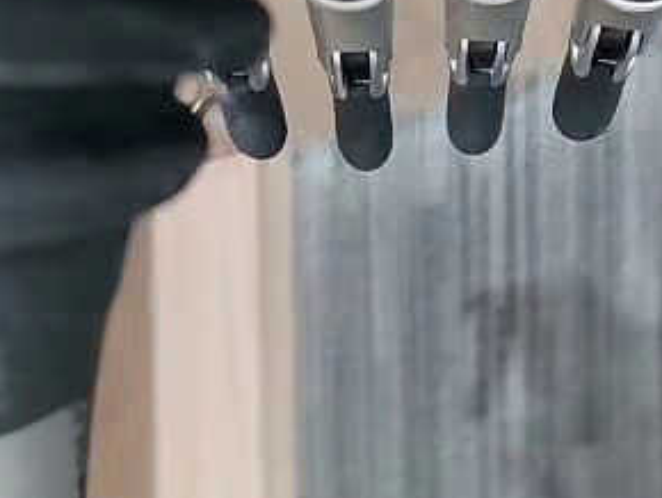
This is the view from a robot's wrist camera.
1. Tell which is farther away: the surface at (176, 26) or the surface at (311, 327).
That would be the surface at (311, 327).
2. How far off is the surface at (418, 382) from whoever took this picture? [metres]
Around 0.659 metres.
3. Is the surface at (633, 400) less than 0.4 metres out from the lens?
no
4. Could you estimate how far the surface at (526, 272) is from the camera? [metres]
It's about 0.635 metres away.
